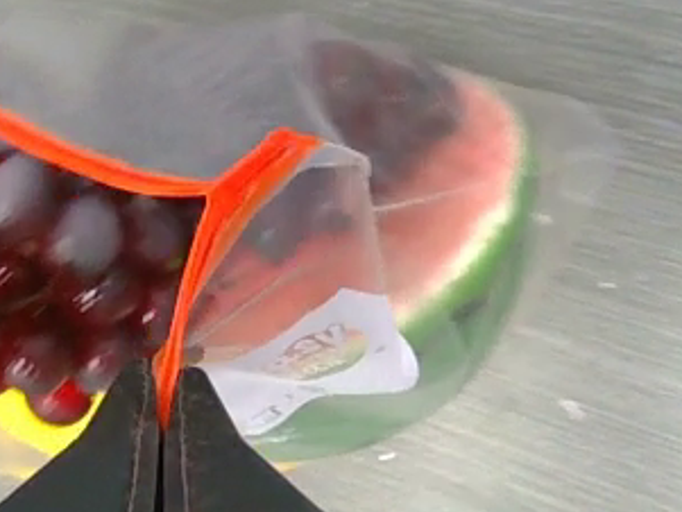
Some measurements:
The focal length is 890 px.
What distance separates the spot at (x=177, y=41) from the camera?
(a) 0.391 metres
(b) 0.842 metres
a
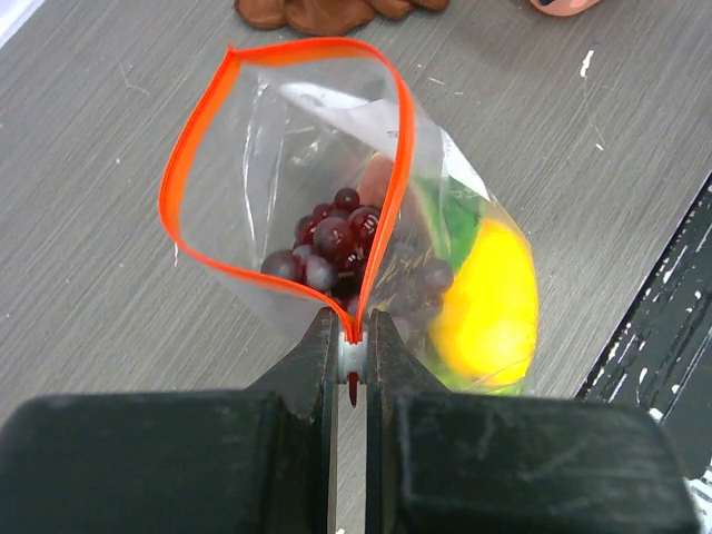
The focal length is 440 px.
What distance separates the spot at (x=80, y=422) from the camera?
(a) 0.033 metres
(b) 0.016 metres
a
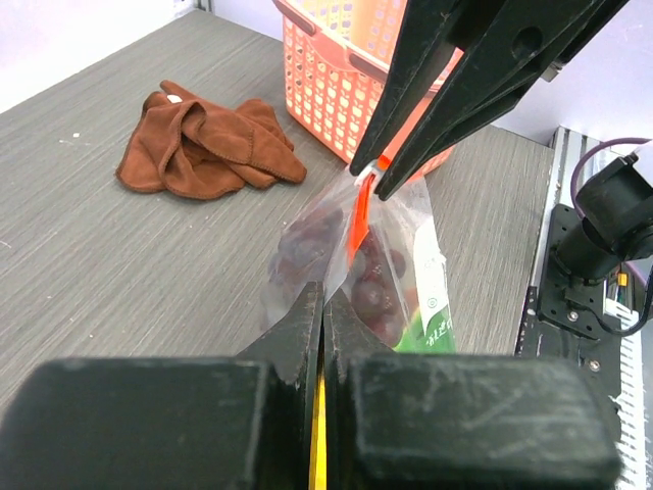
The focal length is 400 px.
What distance separates the spot at (x=292, y=39) from the camera?
(a) 0.343 metres
(b) 0.491 metres
b
